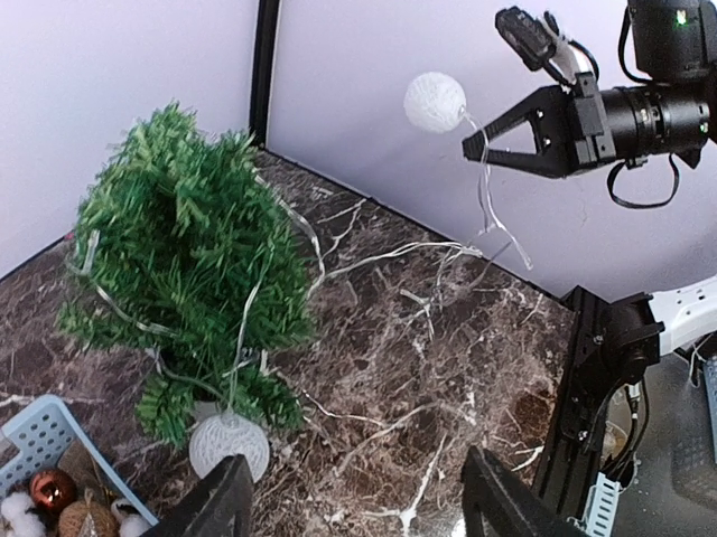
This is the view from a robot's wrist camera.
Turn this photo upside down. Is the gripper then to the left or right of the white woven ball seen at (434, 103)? right
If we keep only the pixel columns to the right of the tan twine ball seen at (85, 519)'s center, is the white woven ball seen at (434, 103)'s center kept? yes
